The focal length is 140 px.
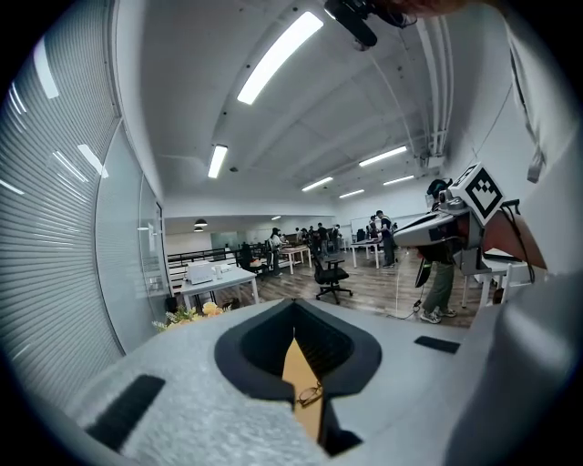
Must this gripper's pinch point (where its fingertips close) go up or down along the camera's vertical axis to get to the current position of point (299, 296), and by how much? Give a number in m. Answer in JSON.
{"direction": "down", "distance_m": 1.266}

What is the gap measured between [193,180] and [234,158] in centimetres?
142.0

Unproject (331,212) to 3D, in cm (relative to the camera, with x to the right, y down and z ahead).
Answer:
(207.9, -104.6, 702.0)

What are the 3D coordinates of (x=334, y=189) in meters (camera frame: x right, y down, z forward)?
(2.037, -2.014, 6.166)

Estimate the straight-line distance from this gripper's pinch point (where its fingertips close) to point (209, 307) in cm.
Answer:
34.4

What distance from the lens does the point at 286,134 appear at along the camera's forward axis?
9.856 ft

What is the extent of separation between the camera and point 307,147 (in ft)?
11.916

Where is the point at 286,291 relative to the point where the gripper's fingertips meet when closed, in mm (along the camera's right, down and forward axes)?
(-122, 1308, 2891)

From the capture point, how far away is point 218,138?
8.828 feet

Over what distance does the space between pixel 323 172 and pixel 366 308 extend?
4.909m

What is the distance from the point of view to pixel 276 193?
5441 mm

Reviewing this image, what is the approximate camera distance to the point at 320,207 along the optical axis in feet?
21.868

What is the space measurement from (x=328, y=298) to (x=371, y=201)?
5.057 m

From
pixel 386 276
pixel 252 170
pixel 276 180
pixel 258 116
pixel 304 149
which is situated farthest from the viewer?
pixel 276 180

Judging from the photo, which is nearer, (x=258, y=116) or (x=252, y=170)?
(x=258, y=116)

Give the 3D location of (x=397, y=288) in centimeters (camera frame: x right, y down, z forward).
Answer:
(198.2, 106.1, 209.1)

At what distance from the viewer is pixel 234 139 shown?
2.871 m

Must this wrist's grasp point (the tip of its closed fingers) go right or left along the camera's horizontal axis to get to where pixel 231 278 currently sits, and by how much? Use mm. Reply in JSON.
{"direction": "left", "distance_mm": 830}

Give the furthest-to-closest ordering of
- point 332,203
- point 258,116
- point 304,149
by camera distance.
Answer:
point 332,203 → point 304,149 → point 258,116

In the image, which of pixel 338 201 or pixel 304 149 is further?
pixel 338 201

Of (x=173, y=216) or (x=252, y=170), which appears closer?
(x=173, y=216)

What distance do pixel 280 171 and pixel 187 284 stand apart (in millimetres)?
4534

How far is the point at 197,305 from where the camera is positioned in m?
2.356

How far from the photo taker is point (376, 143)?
332.6cm

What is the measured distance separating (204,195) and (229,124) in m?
2.283

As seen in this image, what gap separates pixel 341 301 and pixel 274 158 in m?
4.210

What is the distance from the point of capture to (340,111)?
232.1 centimetres
